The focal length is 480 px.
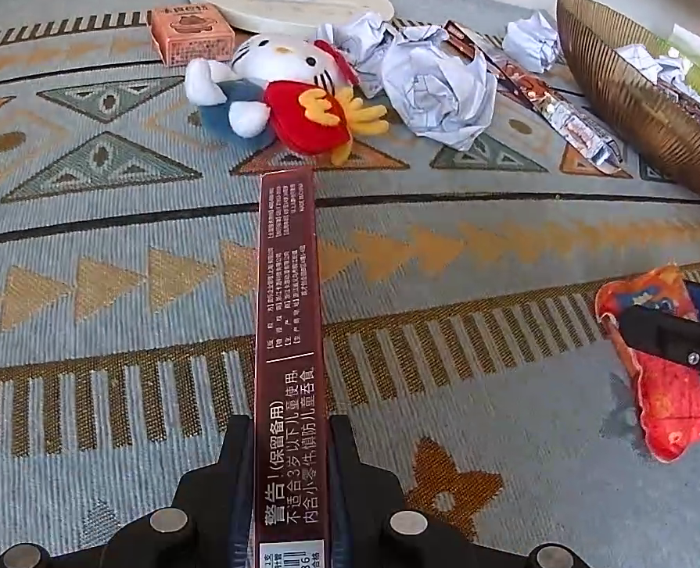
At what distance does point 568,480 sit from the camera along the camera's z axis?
151 mm

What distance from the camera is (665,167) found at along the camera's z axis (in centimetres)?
30.5

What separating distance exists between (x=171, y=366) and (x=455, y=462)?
0.313 ft

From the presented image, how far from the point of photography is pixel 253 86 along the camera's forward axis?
0.631 ft

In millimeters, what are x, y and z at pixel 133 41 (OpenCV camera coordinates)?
(-131, -157, 253)

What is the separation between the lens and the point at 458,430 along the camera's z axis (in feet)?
0.500

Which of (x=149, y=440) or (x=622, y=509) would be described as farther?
(x=622, y=509)

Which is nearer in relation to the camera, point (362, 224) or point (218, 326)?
point (218, 326)

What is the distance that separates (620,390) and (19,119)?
31.1cm

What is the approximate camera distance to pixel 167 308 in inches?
5.95

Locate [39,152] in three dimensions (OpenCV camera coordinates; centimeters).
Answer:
(-13.8, -6.2, 17.9)

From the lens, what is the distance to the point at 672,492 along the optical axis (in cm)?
15.8

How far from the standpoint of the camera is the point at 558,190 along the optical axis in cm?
26.1

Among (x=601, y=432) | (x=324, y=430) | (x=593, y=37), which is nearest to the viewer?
(x=324, y=430)

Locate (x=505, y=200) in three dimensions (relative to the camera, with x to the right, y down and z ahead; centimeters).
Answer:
(8.1, -4.3, 23.8)

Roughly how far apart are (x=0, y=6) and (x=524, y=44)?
0.428 m

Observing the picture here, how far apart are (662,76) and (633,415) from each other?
0.989 ft

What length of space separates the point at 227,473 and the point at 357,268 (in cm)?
10.9

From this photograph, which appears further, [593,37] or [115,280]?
[593,37]

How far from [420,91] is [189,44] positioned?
12.8cm

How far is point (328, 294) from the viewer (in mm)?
172

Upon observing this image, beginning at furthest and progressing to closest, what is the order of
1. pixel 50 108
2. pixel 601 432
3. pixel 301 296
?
1. pixel 50 108
2. pixel 601 432
3. pixel 301 296

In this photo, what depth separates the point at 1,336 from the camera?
0.127 metres
